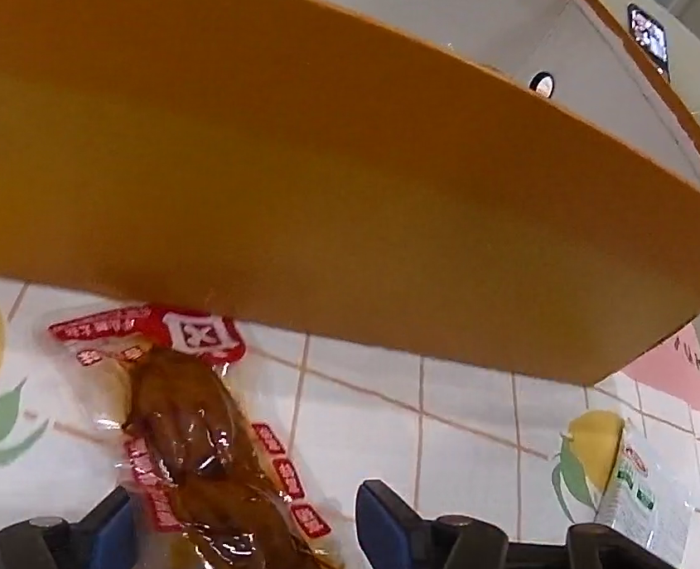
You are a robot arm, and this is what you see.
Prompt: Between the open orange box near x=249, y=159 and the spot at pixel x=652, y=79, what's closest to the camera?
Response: The open orange box near x=249, y=159.

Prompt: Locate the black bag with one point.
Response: Not in the image.

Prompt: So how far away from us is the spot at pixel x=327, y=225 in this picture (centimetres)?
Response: 16.9 centimeters.

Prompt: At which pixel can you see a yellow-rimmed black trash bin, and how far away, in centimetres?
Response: Not found.

